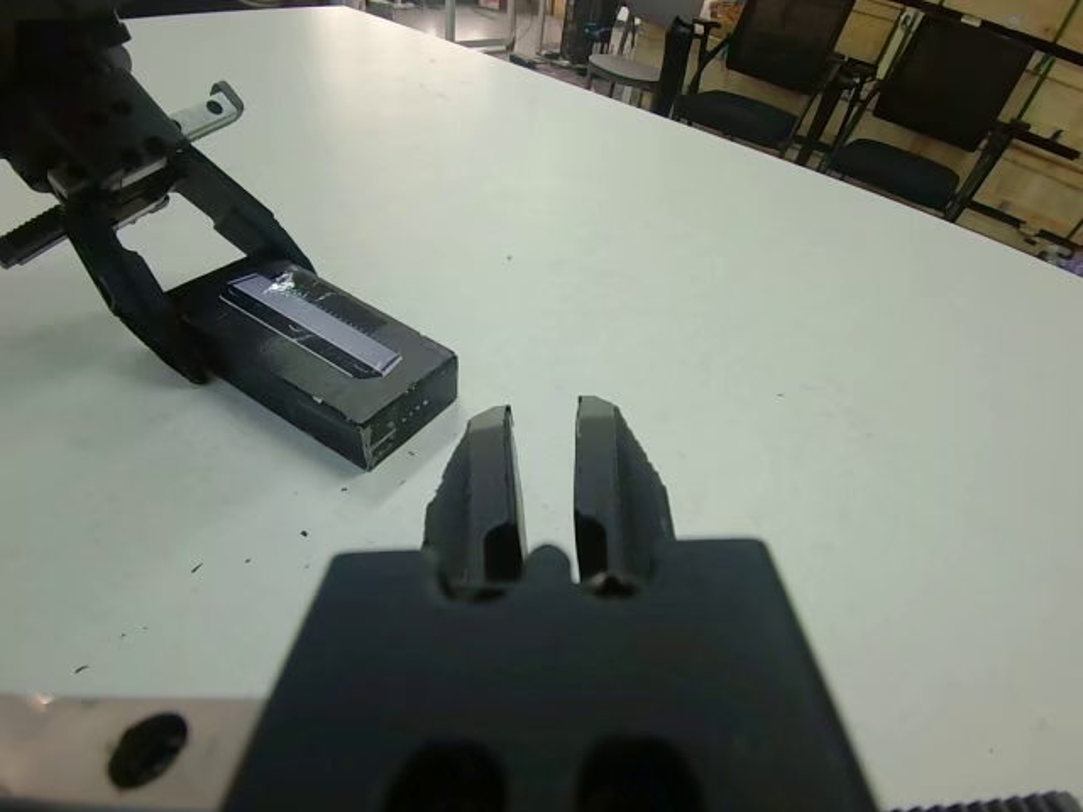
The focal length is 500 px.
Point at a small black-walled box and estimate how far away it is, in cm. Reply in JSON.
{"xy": [329, 362], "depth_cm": 20.0}
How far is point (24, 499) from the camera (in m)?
0.166
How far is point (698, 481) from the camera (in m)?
0.220
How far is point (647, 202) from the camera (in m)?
0.421
